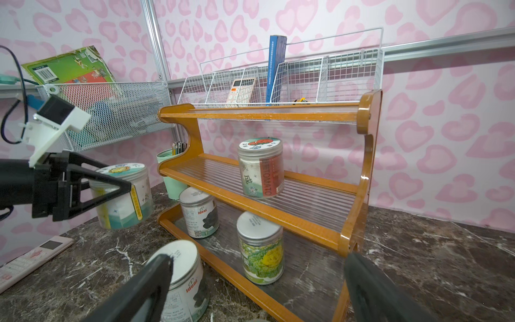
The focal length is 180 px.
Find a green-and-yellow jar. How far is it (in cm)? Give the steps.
Pixel: (261, 248)
Endpoints: (239, 248), (283, 247)
Apparent size = sqrt((283 - 239)^2 + (248 - 247)^2) = 44 px
True size ≈ 7.7 cm
Depth = focal length * true size / apparent size = 180 * 7.7 / 44 = 31.5 cm
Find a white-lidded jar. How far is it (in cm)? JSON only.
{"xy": [198, 212], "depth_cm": 43.0}
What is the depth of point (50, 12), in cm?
53.4
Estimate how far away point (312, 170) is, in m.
0.625
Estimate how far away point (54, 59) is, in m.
0.507
